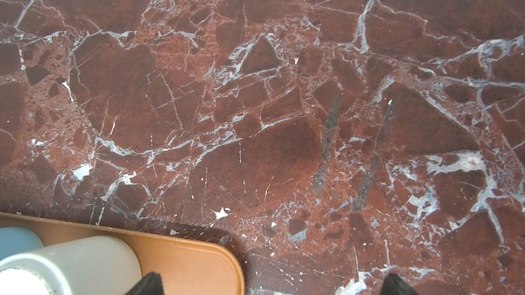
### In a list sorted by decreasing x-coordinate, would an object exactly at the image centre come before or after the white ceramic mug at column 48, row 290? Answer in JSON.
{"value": "before"}

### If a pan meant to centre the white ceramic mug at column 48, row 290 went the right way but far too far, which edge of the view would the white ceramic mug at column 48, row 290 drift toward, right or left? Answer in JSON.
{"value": "right"}

